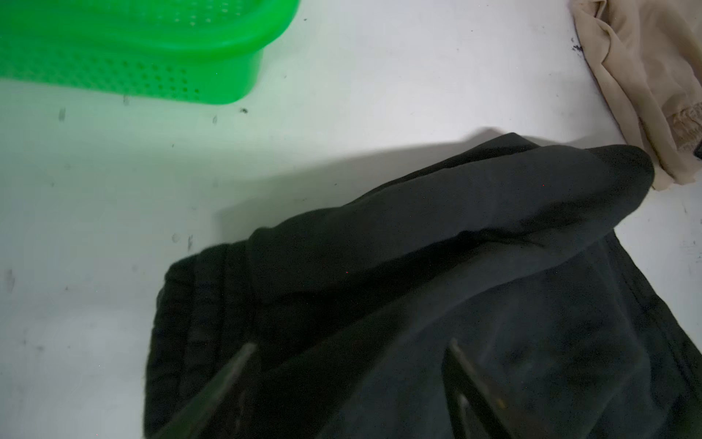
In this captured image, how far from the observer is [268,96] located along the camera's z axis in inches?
8.51

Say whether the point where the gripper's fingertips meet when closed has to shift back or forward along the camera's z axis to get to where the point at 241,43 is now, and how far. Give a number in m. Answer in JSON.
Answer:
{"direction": "forward", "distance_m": 0.024}

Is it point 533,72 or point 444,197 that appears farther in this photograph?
point 533,72

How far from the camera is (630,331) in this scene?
19.3 centimetres

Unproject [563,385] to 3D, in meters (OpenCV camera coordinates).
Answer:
(0.157, 0.117, 0.181)

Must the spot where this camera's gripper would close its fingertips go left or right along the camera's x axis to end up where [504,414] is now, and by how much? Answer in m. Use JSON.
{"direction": "right", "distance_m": 0.038}

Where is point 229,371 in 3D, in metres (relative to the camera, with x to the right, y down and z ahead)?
(-0.039, 0.047, 0.079)

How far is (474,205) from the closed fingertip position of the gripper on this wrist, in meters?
0.14

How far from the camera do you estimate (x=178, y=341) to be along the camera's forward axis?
0.412 feet

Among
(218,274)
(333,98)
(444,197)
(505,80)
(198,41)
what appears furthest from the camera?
(505,80)

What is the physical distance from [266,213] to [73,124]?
0.475 ft

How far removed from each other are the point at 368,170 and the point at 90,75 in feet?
0.66

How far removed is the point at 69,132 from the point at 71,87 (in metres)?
0.03

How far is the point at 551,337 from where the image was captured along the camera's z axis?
193 millimetres

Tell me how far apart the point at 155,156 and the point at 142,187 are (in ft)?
0.08

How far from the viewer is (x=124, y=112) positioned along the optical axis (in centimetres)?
18.5

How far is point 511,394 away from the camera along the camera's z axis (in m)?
0.17

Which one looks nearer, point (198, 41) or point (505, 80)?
point (198, 41)

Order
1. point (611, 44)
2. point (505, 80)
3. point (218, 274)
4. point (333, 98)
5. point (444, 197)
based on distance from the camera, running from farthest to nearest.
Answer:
point (611, 44), point (505, 80), point (333, 98), point (444, 197), point (218, 274)

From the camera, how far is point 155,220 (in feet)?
0.57

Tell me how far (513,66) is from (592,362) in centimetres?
30.3

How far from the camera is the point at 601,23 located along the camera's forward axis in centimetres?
33.6

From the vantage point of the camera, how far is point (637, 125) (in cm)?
32.6

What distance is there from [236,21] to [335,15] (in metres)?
0.18

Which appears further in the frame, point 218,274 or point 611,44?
point 611,44

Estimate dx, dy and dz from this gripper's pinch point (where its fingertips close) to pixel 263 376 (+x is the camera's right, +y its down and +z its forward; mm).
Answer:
(-43, 26, 30)

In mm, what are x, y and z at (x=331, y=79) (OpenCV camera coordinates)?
(-17, -121, 236)
